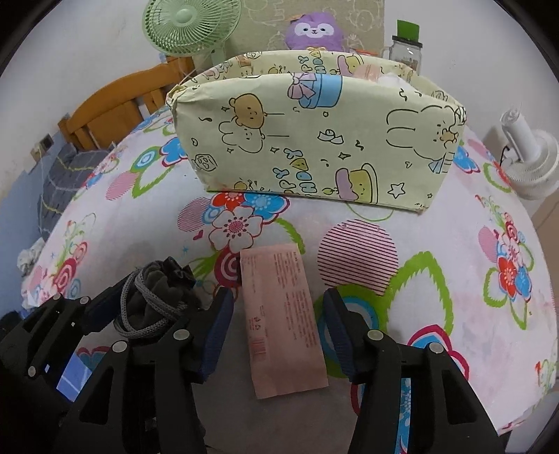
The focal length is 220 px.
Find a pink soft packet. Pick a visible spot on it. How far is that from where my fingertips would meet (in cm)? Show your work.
Where the fingertips would meet: pixel (279, 298), depth ≈ 12.9 cm
Pink soft packet: pixel (284, 342), depth ≈ 10.7 cm
Forward = object depth - fingertip depth = 10.7 - 12.9 = -2.2 cm
Right of the fingertips ≈ 0.2 cm
Down from the fingertips ≈ 1.9 cm
Straight-line distance = sqrt(forward^2 + right^2 + down^2) = sqrt((-2.2)^2 + 0.2^2 + 1.9^2) = 2.9 cm
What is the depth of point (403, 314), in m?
0.111
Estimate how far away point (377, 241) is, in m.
0.142
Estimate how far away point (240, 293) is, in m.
0.131
